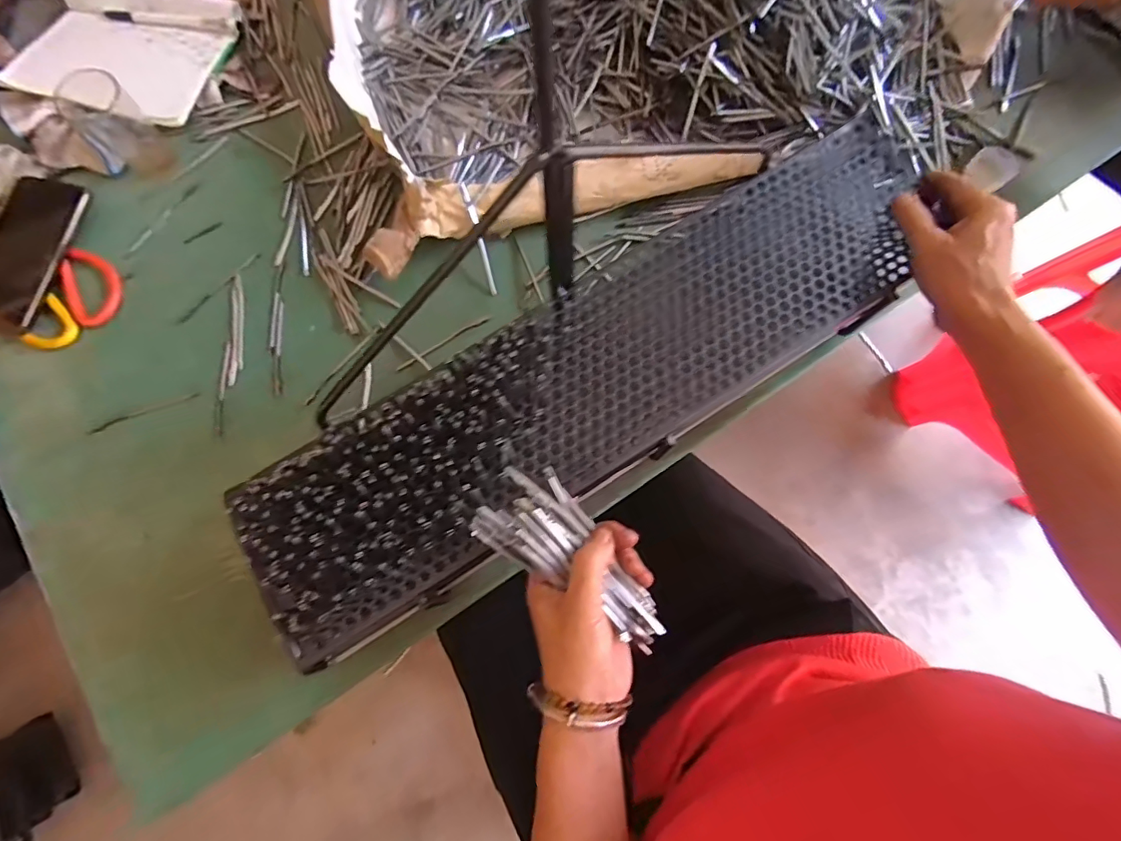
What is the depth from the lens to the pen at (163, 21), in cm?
56.7
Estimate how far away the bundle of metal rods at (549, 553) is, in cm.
34.6
